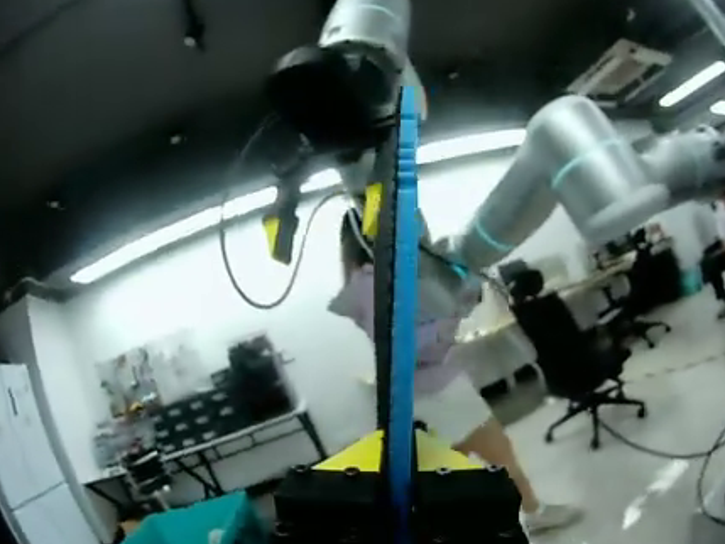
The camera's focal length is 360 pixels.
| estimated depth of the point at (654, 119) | 361.1 cm |
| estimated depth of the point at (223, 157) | 297.2 cm |
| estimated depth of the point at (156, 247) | 288.9 cm |
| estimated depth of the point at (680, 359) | 180.9 cm |
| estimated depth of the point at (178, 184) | 288.7 cm |
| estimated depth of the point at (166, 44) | 175.5 cm |
